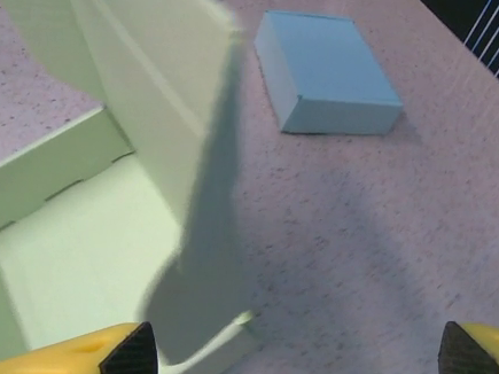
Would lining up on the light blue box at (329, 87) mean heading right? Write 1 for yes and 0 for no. 1
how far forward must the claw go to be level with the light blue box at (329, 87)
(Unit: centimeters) 33.0 cm
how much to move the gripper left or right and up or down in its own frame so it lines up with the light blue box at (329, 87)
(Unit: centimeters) 3.1 cm to the right and 3.3 cm down
